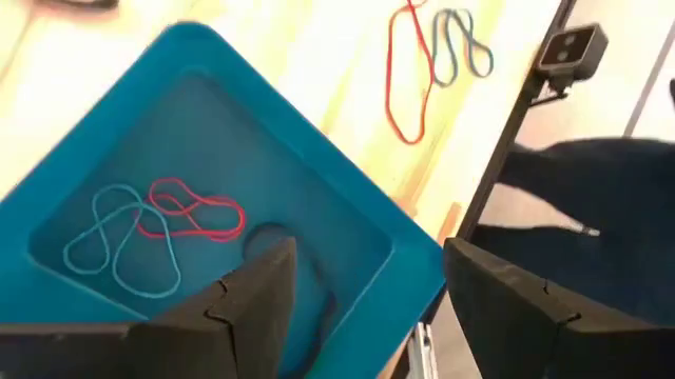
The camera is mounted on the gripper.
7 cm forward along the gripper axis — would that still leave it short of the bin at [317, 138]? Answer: yes
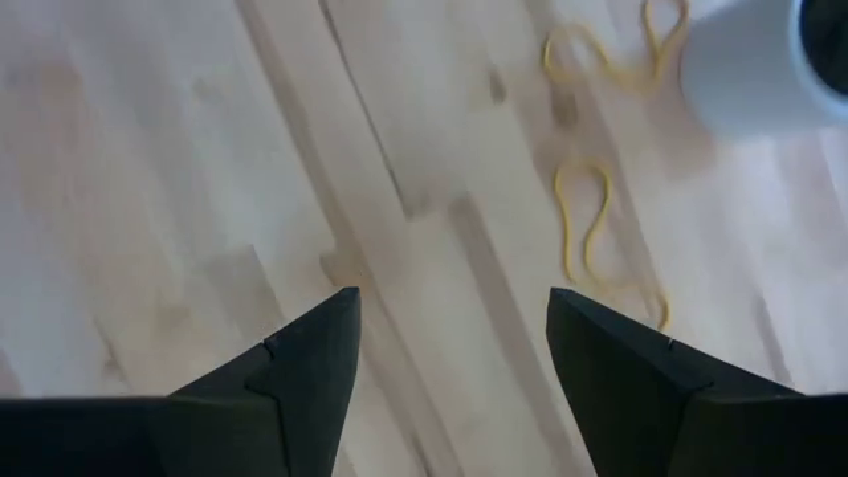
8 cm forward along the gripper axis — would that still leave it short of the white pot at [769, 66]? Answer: yes
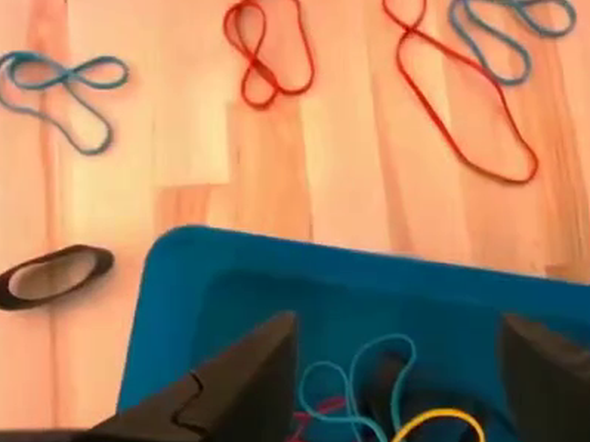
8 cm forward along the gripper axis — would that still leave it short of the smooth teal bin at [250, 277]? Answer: yes
